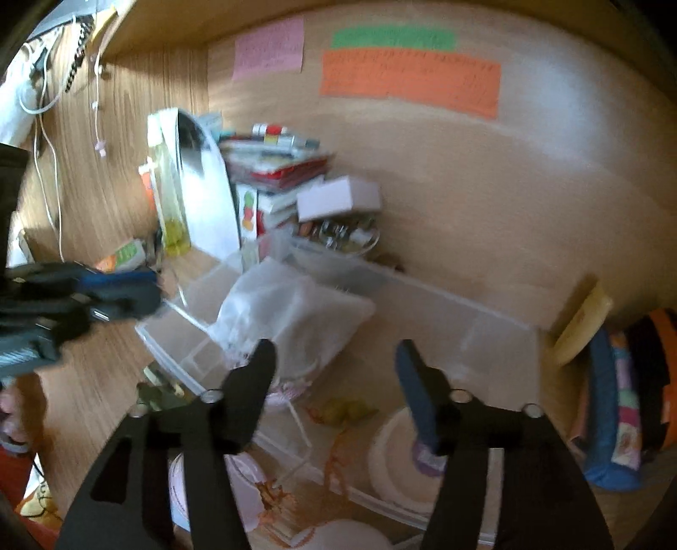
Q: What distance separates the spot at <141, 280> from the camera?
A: I'd estimate 0.124 metres.
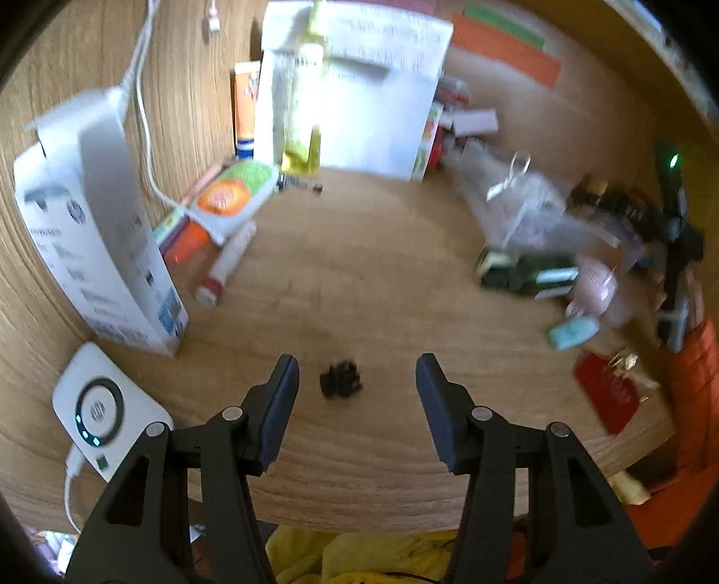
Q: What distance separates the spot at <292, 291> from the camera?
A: I'd estimate 0.188 metres.
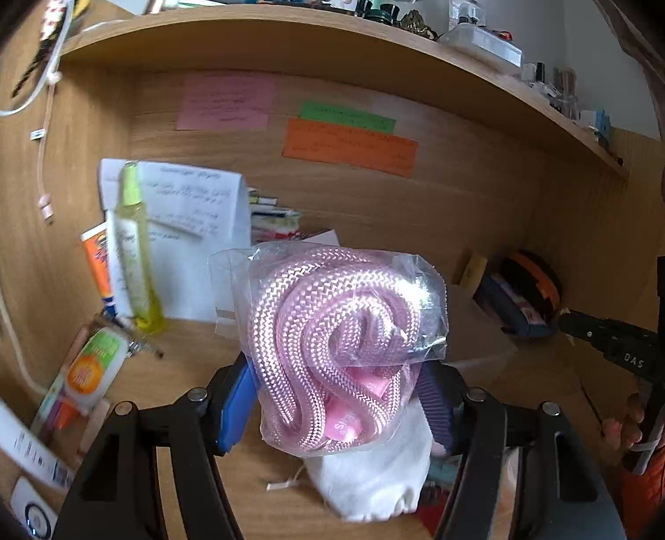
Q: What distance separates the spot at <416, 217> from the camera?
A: I'd estimate 0.457 metres.
